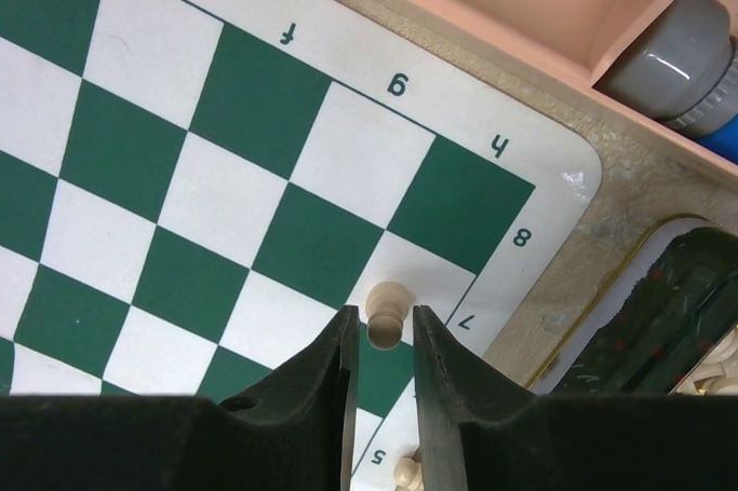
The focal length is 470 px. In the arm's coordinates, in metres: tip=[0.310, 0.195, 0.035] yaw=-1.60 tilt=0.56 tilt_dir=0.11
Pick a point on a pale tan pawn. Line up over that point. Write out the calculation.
Pale tan pawn: pixel (389, 299)
Going straight down, the gripper lands at: (388, 299)
Offset right in the picture ~ 0.000 m
Offset up in the picture ~ -0.002 m
Picture right, in the arm's axes = (cos(yaw), sin(yaw)) = (cos(-1.60), sin(-1.60)) = (-0.029, -1.000)
Picture up, in the arm's axes = (-sin(yaw), cos(yaw)) = (1.000, -0.029)
Move = offset right * picture right + offset up * picture up = 0.000 * (-0.029, -1.000) + (-0.002) * (1.000, -0.029) = (-0.002, 0.000) m
Target = tip + move = (0.310, 0.195) + (-0.002, 0.000) = (0.308, 0.195) m
Distance to move = sqrt((-0.002)**2 + 0.000**2) = 0.002 m
Lined up before moving (within 0.02 m)? 0.002 < 0.02, so yes
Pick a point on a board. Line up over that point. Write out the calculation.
Board: pixel (214, 161)
Going straight down, the gripper lands at: (388, 299)
Offset right in the picture ~ -0.060 m
Offset up in the picture ~ 0.045 m
Picture right, in the arm's axes = (cos(yaw), sin(yaw)) = (cos(-1.60), sin(-1.60)) = (-0.029, -1.000)
Picture up, in the arm's axes = (-sin(yaw), cos(yaw)) = (1.000, -0.029)
Move = offset right * picture right + offset up * picture up = -0.060 * (-0.029, -1.000) + 0.045 * (1.000, -0.029) = (0.047, 0.059) m
Target = tip + move = (0.310, 0.195) + (0.047, 0.059) = (0.357, 0.254) m
Distance to move = sqrt(0.047**2 + 0.059**2) = 0.075 m
Lined up before moving (within 0.02 m)? 0.075 >= 0.02, so no
